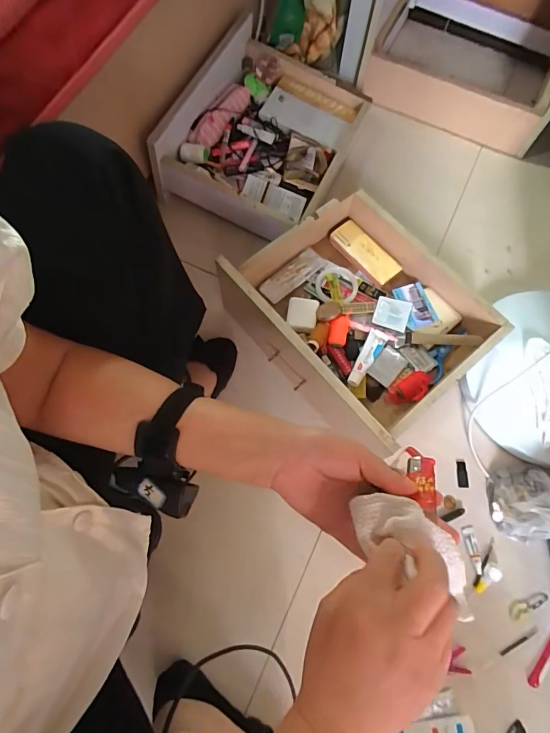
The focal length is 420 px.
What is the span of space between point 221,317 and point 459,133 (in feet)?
2.353

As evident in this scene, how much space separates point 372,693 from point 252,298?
504 mm

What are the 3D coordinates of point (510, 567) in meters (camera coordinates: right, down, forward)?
(0.378, 0.322, 0.675)

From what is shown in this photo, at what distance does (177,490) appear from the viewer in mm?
362

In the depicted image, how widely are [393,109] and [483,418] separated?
2.429ft

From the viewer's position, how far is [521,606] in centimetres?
65.3

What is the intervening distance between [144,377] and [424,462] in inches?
10.10

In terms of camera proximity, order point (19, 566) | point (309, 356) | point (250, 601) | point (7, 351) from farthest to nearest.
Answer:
1. point (250, 601)
2. point (309, 356)
3. point (7, 351)
4. point (19, 566)

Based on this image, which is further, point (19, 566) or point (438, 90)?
point (438, 90)

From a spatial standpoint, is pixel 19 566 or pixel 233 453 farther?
pixel 233 453

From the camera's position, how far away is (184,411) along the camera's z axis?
357mm

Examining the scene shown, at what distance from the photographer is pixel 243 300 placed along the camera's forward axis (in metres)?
0.674

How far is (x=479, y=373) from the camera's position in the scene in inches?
28.90

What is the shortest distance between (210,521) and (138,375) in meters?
0.417

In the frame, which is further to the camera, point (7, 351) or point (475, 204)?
point (475, 204)

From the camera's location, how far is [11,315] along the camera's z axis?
0.964 ft

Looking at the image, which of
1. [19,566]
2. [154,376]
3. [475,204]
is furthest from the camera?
[475,204]

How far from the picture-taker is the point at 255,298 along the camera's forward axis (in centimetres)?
64.5

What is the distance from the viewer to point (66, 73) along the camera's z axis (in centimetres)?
49.9

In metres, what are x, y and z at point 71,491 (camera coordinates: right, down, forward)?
(-0.171, 0.106, 0.354)

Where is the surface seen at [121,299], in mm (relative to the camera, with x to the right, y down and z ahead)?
(-188, -82, 517)

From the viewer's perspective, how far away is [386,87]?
0.956 m

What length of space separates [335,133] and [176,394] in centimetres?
73.9
